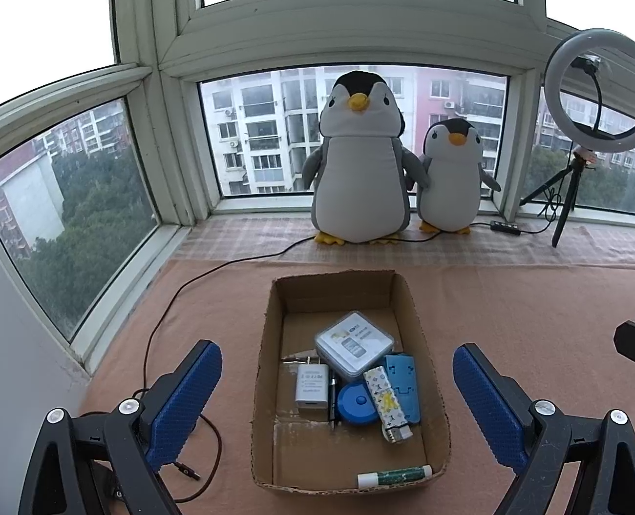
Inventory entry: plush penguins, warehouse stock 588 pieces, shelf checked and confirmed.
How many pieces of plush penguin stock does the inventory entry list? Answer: 588 pieces
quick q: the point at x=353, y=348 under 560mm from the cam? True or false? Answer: true
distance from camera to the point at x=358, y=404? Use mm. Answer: 278
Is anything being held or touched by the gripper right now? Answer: No, nothing is being held.
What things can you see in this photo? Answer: Two plush penguins, a ring light on a tripod, a cardboard box of small items, a black cable, windows and two gripper arms with blue pads are in view.
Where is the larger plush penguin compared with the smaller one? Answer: The larger penguin is right next to the smaller one, on its left, in front of the window.
